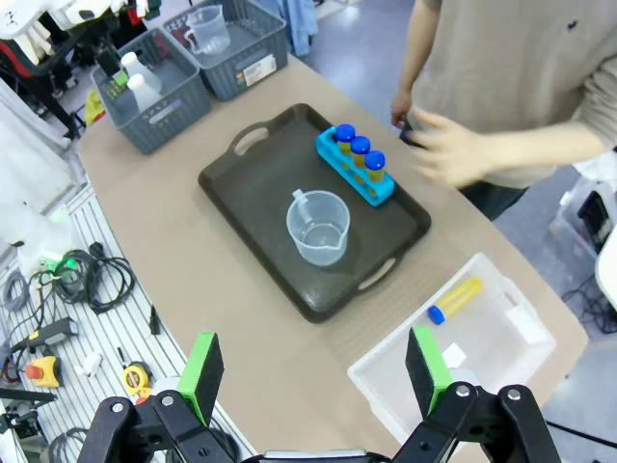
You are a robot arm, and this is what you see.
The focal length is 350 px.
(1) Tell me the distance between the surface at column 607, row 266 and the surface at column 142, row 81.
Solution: ~1.093m
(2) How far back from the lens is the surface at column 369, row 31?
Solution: ~2.119m
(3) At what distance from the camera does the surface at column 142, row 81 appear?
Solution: ~0.667m
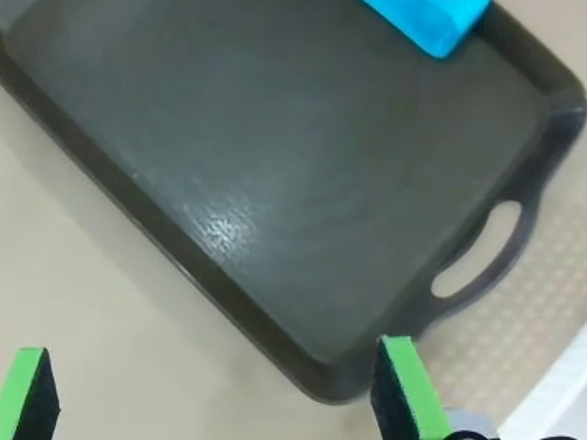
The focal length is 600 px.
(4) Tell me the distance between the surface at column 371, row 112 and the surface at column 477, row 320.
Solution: ~0.159m
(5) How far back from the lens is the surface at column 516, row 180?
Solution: ~0.401m
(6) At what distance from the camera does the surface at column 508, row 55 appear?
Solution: ~0.411m
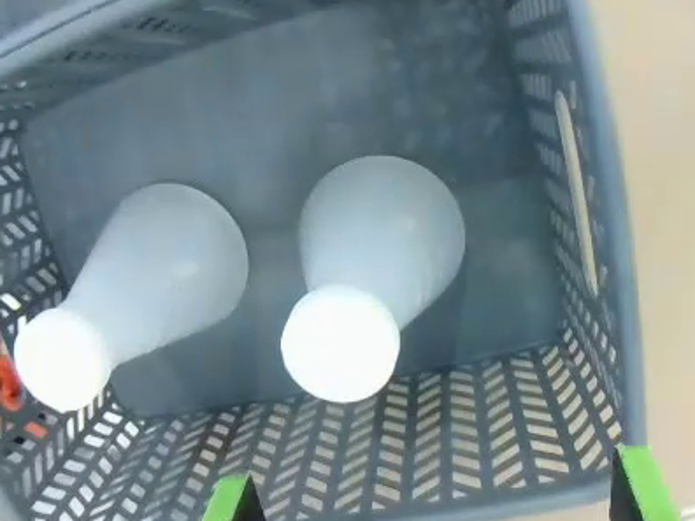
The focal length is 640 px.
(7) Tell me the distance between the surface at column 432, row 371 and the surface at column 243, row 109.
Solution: ~0.177m
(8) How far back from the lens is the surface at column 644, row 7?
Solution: ~0.281m
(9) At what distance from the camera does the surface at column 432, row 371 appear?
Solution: ~0.354m
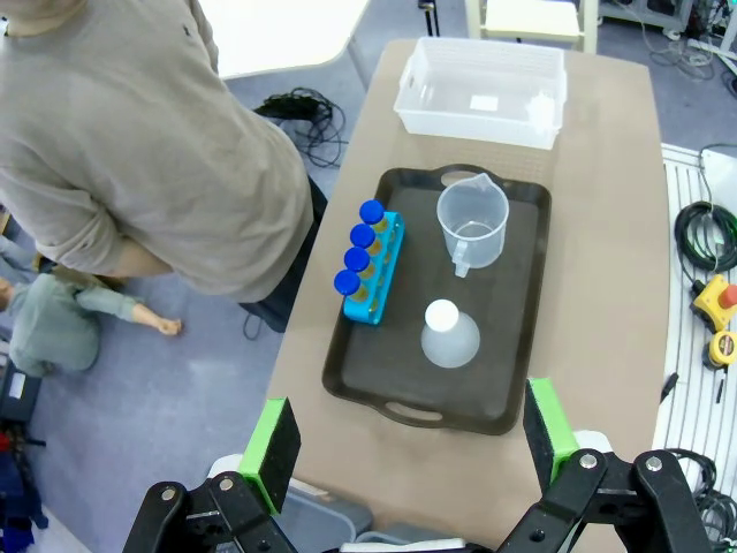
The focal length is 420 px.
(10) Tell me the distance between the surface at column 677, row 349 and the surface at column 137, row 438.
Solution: ~2.127m
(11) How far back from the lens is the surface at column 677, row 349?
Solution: ~0.617m
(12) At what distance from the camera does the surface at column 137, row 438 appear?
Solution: ~1.723m
